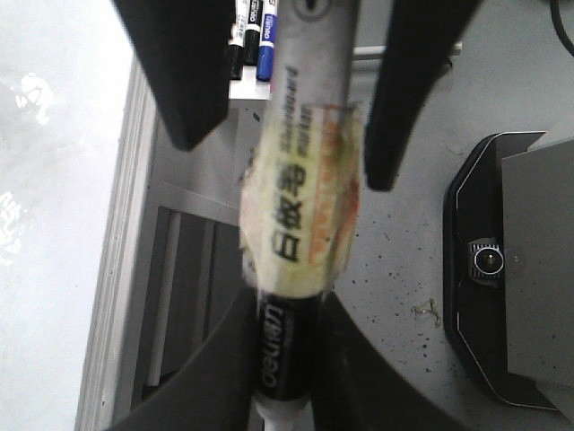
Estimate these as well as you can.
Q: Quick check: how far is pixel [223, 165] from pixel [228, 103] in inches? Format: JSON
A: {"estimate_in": 14.7}
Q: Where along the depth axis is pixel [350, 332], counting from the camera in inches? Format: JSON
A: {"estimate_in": 3.6}
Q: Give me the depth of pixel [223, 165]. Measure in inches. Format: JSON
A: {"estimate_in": 18.6}
